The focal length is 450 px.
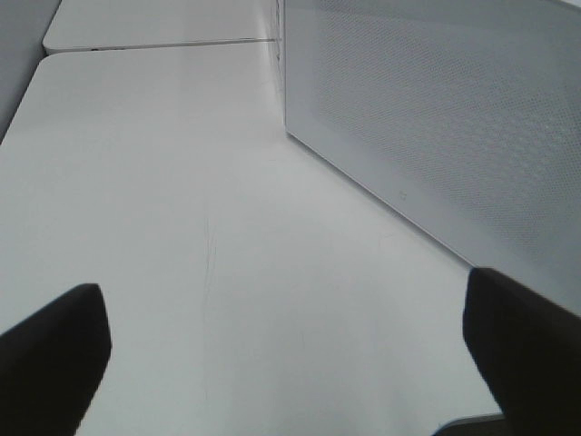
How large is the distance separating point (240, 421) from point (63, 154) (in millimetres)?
378

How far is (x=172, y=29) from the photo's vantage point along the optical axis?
2.421ft

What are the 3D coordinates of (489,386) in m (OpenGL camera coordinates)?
(0.050, -0.047, -0.112)

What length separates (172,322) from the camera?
15.44 inches

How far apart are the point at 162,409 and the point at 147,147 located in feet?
1.013

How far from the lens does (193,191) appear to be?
49.6cm

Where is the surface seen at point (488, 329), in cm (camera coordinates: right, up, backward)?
(4.8, -3.2, -11.0)

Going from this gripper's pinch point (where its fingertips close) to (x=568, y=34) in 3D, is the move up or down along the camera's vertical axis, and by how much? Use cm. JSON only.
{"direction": "up", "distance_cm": 12.4}

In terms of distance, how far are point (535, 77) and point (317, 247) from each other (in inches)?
9.43

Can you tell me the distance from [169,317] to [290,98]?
26.3 cm

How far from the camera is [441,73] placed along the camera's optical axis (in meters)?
0.331

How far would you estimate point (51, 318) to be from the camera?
9.7 centimetres

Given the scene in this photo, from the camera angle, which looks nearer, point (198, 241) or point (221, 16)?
point (198, 241)

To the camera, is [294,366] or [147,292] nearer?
[294,366]

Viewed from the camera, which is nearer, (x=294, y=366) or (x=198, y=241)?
(x=294, y=366)

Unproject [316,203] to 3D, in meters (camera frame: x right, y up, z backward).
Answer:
(0.030, -0.006, -0.481)

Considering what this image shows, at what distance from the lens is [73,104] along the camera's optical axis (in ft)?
1.986

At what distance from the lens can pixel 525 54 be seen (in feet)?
0.911

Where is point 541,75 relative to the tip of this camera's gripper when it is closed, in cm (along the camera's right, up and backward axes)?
(15.4, 10.6, -15.5)

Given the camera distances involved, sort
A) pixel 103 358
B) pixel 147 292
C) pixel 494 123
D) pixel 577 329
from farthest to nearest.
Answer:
1. pixel 147 292
2. pixel 494 123
3. pixel 103 358
4. pixel 577 329

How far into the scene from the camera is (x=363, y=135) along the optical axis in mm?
436

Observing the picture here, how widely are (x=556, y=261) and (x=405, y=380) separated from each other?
0.145 meters

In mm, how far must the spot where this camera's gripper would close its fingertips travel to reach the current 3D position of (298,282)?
300

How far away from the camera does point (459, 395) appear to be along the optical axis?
0.349 metres

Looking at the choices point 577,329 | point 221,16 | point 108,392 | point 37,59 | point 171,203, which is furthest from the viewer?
point 221,16

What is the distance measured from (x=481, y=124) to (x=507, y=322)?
25.5 centimetres

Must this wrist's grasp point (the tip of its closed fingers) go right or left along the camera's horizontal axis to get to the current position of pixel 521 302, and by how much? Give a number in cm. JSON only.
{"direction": "right", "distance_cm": 5.0}
